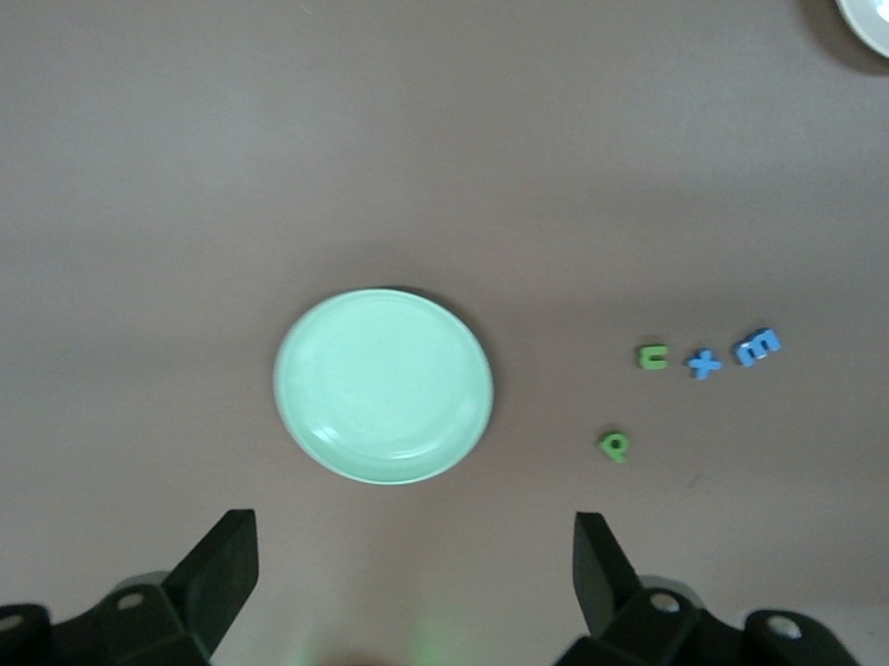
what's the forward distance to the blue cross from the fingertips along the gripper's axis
34.9 centimeters.
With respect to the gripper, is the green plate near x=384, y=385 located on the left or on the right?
Left.
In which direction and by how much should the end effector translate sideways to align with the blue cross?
25.1 centimeters right.
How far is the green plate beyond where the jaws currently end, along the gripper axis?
35.8 centimeters.
